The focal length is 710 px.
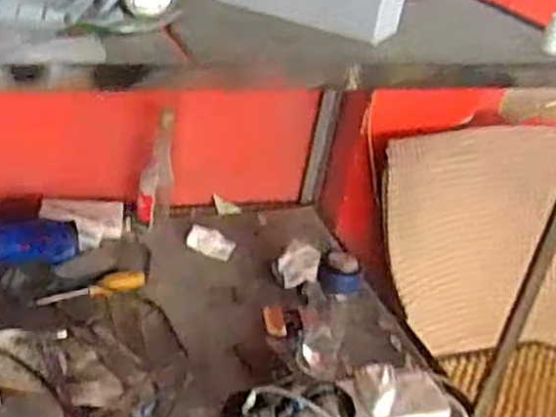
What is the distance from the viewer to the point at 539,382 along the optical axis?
152.9 centimetres

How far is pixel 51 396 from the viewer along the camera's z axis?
3.276 ft

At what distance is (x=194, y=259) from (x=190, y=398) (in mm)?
354

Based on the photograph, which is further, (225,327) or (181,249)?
(181,249)

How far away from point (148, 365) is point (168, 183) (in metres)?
0.399

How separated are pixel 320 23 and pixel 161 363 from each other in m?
0.575

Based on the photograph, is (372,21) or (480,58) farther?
(480,58)

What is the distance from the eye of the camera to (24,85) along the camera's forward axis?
59.4 centimetres

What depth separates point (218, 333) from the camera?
3.823 feet

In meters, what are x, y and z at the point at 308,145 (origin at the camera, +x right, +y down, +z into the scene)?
(0.058, -0.132, 1.507)

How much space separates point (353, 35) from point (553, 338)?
1.158m

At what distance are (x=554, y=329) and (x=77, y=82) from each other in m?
1.425

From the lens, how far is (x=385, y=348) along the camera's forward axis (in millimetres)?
1273

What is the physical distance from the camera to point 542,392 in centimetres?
150.1

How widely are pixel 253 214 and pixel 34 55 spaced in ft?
3.047

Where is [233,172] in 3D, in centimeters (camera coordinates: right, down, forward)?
(-10.1, -7.8, 152.6)

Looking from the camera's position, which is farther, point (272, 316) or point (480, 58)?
point (272, 316)

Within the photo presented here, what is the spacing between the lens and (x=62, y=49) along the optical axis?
623mm

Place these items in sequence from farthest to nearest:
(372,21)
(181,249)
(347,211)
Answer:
(347,211) > (181,249) > (372,21)

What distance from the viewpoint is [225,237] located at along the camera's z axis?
1.393 m

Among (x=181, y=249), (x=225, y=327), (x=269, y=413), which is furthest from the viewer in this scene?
(x=181, y=249)

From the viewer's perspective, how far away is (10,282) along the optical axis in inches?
45.58

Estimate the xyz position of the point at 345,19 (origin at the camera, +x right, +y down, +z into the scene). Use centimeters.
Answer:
(7.4, -21.6, 81.7)
